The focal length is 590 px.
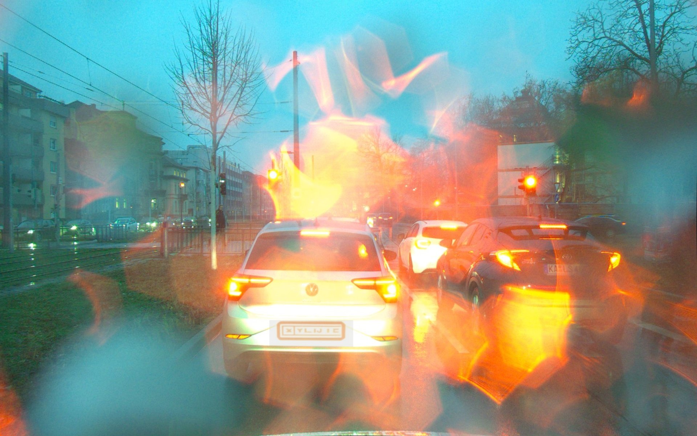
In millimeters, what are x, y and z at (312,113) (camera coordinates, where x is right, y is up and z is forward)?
(-2250, 5165, 31474)

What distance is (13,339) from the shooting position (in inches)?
262

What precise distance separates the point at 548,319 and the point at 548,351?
0.35 meters

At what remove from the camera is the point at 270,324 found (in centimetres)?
504

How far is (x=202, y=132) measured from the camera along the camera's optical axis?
1427 centimetres

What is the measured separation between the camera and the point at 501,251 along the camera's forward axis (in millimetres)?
6892

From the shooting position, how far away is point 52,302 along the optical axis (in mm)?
9638

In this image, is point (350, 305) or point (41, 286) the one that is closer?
point (350, 305)

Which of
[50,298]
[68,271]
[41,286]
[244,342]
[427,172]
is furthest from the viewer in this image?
[68,271]

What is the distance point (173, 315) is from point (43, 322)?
5.54ft

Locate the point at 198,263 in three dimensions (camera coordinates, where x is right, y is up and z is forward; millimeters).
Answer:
(-4518, -1364, 17016)

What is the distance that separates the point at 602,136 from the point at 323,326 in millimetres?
11828

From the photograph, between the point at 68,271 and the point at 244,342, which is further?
the point at 68,271

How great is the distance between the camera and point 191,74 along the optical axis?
14.2 meters

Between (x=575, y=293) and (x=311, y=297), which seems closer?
(x=311, y=297)

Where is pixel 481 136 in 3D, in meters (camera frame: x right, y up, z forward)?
(17.28, 10.04, 79.48)

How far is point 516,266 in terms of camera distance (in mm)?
6786

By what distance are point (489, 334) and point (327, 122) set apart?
83.6ft

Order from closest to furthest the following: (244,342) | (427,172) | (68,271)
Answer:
1. (244,342)
2. (427,172)
3. (68,271)

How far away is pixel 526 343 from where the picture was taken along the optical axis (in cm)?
667

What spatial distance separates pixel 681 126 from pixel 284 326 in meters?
12.6

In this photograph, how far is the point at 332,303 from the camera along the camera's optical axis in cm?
513

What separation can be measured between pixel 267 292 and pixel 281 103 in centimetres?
2751
